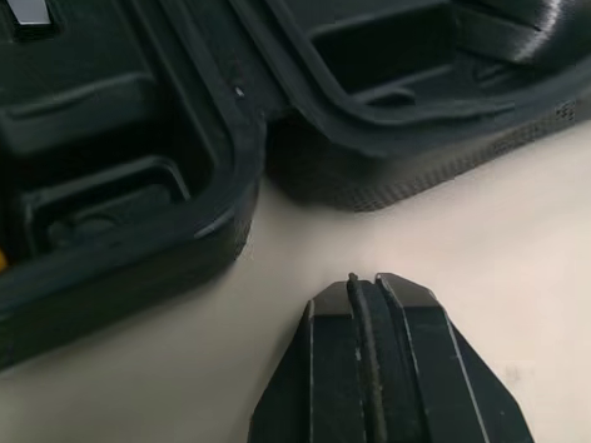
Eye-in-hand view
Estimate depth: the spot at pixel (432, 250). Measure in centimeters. approx. 10.2 cm
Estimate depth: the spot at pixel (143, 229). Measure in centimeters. approx. 7.0 cm
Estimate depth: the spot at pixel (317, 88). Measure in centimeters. approx. 8.3 cm
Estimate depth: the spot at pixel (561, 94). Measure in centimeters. approx. 8.7 cm
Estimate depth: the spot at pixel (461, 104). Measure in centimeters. approx. 8.3 cm
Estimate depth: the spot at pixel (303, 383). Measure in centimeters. approx. 6.7 cm
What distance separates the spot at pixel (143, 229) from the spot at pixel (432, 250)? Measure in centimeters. approx. 5.9 cm
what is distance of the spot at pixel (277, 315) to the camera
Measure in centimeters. approx. 9.0 cm
